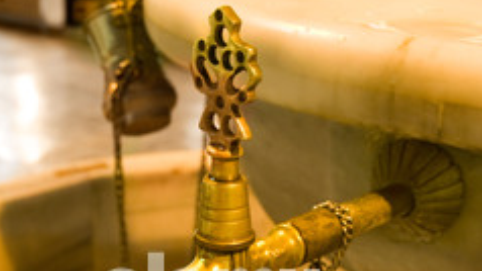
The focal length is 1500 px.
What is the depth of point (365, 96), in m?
0.712
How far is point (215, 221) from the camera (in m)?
0.682
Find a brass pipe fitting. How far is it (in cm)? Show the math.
Pixel: (304, 233)
Edges: (199, 197), (458, 181)
Size in pixels = √((458 − 199)² + (197 − 181)²) = 259 px
Real size ≈ 11.8 cm
Depth = focal length × real size / size in pixels = 1500 × 11.8 / 259 = 68.3 cm
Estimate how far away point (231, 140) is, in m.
0.673
